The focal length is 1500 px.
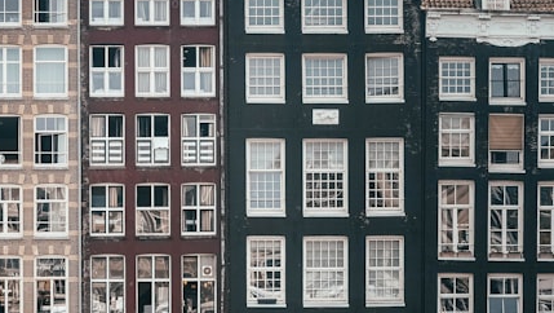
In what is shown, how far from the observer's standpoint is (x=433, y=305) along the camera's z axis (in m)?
64.5

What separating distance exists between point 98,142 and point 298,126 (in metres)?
8.54

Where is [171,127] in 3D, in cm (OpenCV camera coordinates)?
(-450, -123, 6368)

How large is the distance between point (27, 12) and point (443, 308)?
21766 mm

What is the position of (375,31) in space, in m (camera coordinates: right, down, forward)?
(4.16, -5.31, 64.44)

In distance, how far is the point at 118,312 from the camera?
6349 centimetres

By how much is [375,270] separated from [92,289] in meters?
12.1

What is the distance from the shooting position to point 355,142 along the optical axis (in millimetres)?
64237

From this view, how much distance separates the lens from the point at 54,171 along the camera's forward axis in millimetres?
63202

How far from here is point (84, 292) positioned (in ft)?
208

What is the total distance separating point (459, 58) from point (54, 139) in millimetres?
17564

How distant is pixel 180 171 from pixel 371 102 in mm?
8630

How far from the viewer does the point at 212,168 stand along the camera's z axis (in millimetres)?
63780

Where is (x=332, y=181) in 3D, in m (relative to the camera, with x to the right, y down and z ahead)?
(2.35, 1.07, 64.30)

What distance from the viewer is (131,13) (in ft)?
209

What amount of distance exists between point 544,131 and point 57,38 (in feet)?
69.6

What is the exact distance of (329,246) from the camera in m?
64.3

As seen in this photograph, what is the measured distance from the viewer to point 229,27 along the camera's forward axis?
210ft
